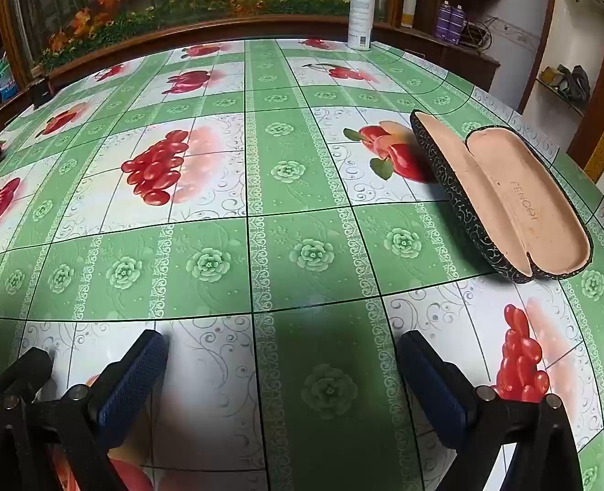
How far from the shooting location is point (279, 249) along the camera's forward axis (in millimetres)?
142

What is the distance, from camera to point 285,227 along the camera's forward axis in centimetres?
15.1

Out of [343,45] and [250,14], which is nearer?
[343,45]

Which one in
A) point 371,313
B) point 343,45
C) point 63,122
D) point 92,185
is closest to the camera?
point 371,313

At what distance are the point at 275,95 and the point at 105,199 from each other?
0.193 m

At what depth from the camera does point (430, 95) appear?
0.960 ft

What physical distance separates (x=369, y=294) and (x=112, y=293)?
5.10 inches

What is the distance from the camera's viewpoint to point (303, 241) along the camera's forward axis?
0.146 meters

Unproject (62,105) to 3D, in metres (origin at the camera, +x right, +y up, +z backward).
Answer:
(-0.409, 0.251, -0.307)

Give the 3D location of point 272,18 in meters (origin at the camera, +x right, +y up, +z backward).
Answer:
(-0.099, 0.926, -0.865)

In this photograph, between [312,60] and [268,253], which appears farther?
[312,60]

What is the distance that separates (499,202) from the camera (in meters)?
0.162

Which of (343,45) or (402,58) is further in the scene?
(343,45)

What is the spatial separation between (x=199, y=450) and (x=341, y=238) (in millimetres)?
122

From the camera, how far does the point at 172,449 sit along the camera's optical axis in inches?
3.14

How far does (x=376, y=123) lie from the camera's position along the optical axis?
23.2 cm

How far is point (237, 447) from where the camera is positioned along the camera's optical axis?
0.084m

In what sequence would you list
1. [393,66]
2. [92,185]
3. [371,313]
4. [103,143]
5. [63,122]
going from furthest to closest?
1. [393,66]
2. [63,122]
3. [103,143]
4. [92,185]
5. [371,313]

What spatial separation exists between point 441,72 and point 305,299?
355 millimetres

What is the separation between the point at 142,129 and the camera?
21.7cm

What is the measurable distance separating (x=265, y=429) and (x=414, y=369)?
0.061m

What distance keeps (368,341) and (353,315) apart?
1.4 cm

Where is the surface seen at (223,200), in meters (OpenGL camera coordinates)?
(-0.046, 0.027, -0.161)
